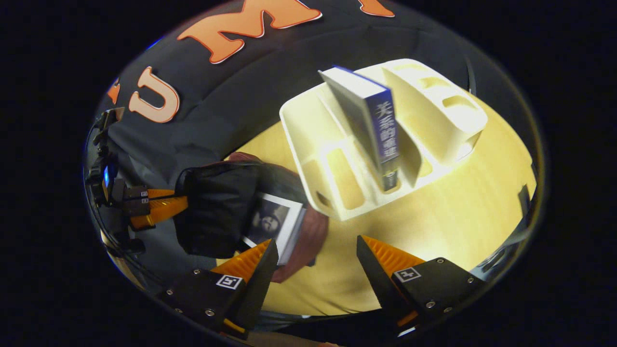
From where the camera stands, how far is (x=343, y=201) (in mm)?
318

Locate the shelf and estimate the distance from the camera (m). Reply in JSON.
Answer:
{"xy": [337, 178], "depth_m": 0.347}

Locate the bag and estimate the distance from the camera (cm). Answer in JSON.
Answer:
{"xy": [308, 241], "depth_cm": 28.0}

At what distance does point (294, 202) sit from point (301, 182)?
0.173 feet

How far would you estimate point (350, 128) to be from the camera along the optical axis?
34.7 cm

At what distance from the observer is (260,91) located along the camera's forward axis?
420 mm

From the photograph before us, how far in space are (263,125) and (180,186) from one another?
49.3cm

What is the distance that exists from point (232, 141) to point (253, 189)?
1.452 ft

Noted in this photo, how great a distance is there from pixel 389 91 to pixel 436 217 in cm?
25.9

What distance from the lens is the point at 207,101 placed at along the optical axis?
37.9cm

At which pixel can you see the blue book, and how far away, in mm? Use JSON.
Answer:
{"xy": [381, 135], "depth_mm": 154}

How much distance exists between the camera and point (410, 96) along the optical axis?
209mm

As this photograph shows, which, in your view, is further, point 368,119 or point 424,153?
point 424,153

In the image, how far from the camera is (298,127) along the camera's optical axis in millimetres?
312

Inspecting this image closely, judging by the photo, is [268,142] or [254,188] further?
[268,142]

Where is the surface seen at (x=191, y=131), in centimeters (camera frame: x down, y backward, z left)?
(-21.5, -46.9, 48.6)

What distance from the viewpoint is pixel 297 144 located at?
0.882 feet

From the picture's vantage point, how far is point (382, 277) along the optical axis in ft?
0.24

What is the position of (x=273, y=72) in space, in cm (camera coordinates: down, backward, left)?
(-37.2, -36.0, 11.2)

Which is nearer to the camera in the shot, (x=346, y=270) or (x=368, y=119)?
(x=368, y=119)
